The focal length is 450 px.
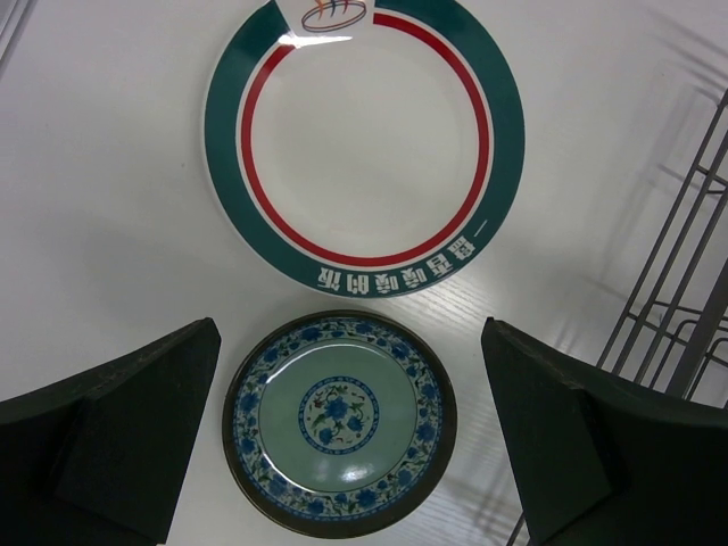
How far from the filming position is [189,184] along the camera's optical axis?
281 millimetres

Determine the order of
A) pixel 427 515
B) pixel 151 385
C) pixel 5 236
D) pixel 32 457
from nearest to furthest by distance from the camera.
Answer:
pixel 32 457 < pixel 151 385 < pixel 5 236 < pixel 427 515

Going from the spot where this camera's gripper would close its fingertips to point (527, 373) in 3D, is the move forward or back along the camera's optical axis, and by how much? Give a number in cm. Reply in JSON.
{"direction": "back", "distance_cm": 4.2}

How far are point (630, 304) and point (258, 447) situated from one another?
0.909 feet

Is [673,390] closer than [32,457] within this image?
No

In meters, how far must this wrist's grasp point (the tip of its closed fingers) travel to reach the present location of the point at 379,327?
0.14

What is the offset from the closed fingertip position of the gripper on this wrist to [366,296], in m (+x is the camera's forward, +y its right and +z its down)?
(0.132, 0.006, -0.004)

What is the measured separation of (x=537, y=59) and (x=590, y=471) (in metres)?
0.30

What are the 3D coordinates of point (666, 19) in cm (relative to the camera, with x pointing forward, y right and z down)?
(31.0, 20.9, -17.8)

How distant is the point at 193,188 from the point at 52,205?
0.09 meters

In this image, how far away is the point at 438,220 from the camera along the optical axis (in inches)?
11.69

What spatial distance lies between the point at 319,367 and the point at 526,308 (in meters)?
0.15

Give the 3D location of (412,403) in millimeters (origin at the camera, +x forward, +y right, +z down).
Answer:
(301, 30, 88)

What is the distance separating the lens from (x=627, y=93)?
309 mm

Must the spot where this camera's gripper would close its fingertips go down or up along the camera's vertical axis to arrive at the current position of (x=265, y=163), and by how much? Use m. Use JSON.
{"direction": "up", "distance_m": 0.089}

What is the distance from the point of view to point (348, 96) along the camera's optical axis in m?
0.29

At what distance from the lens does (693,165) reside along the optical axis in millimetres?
317

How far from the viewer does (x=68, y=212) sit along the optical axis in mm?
274

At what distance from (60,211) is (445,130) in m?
0.25

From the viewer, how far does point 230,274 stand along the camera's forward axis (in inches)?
11.26

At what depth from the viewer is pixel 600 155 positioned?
1.014 ft

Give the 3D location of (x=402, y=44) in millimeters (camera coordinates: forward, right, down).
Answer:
(290, 22, -149)

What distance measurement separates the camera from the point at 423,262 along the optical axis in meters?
0.29

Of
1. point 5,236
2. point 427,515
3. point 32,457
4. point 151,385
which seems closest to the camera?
point 32,457

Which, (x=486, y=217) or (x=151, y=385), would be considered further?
(x=486, y=217)

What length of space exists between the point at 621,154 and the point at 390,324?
0.20 metres

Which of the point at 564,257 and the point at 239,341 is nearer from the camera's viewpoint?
the point at 239,341
